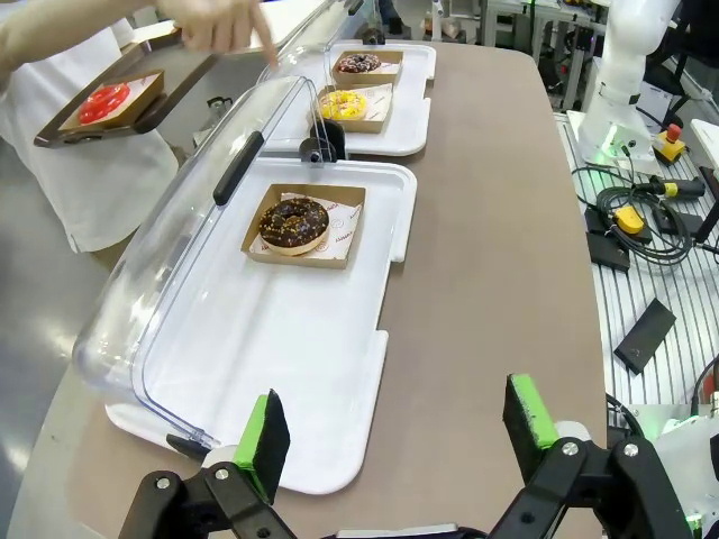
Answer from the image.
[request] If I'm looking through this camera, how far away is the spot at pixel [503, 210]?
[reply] approximately 59.6 centimetres
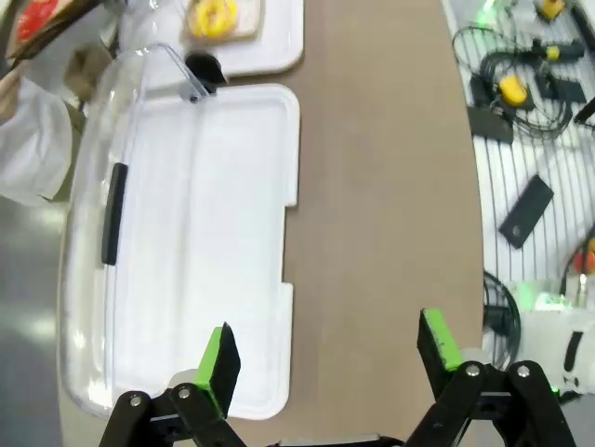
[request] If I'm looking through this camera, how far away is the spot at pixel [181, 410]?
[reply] approximately 8.4 centimetres
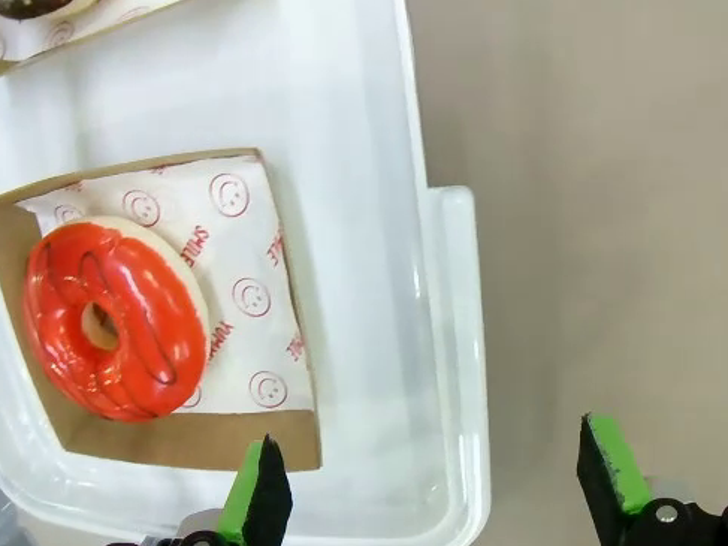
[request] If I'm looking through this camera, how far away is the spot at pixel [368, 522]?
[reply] approximately 25.0 centimetres
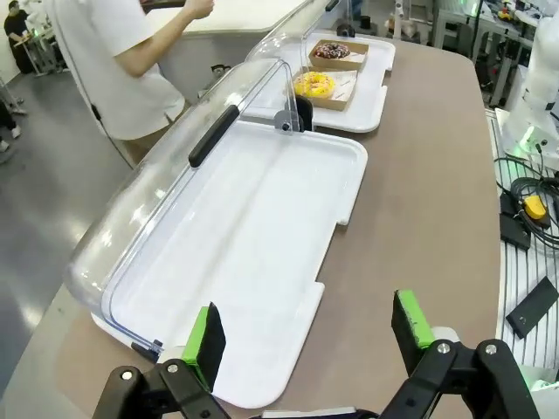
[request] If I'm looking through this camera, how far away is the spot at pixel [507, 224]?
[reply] approximately 62.7 centimetres
